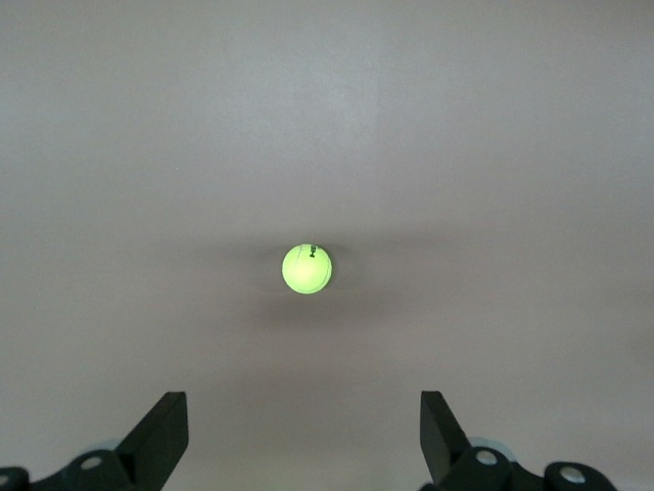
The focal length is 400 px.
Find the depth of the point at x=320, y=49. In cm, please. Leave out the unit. 50.4
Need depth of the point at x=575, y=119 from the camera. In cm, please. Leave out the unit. 52.4
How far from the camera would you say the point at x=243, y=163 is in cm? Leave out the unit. 53.4
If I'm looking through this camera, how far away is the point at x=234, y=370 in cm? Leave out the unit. 59.7
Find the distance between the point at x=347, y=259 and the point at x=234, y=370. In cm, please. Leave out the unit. 24.2
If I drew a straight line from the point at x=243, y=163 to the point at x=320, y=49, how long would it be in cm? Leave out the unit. 17.6
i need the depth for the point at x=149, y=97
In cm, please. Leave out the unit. 51.4
